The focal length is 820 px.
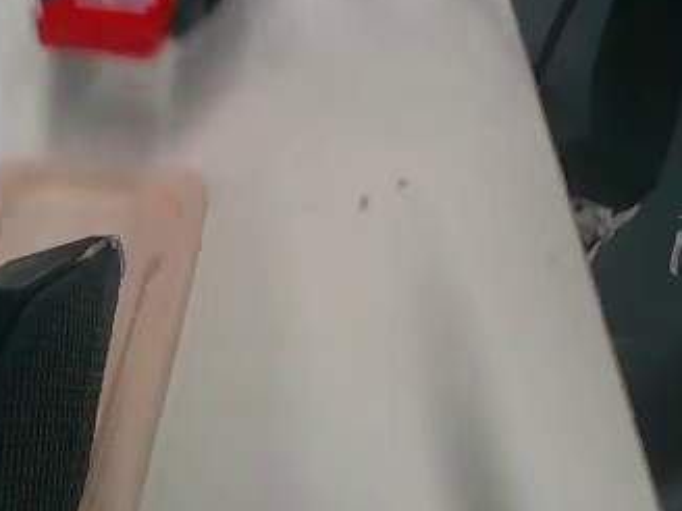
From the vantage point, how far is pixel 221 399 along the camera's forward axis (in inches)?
7.47

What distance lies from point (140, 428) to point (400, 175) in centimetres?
10.6

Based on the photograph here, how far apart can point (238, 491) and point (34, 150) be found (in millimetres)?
119

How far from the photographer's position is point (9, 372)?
0.071 metres

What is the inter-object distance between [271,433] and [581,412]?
72 millimetres

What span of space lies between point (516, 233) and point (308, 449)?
8.8 cm

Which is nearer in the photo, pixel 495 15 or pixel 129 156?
pixel 129 156

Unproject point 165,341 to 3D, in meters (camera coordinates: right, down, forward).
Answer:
(-0.041, 0.020, 0.194)

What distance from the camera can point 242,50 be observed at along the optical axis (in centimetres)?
27.6

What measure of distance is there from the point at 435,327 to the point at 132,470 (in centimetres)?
8.0

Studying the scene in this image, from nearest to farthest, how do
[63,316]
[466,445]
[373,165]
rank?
[63,316], [466,445], [373,165]

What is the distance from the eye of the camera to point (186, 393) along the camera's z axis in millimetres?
190

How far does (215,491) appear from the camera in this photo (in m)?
0.177

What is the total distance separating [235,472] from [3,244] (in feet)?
0.287

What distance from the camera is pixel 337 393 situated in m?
0.193

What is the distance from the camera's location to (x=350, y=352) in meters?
0.201

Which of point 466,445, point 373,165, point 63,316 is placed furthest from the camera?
point 373,165

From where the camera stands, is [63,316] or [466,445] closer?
[63,316]

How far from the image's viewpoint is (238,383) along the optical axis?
0.631 feet

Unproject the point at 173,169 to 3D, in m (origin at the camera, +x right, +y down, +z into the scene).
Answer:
(-0.048, -0.025, 0.234)

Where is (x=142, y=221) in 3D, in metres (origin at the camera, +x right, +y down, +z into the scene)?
(-0.052, -0.009, 0.218)

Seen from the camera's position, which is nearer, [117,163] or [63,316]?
[63,316]

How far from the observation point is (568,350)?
8.20 inches
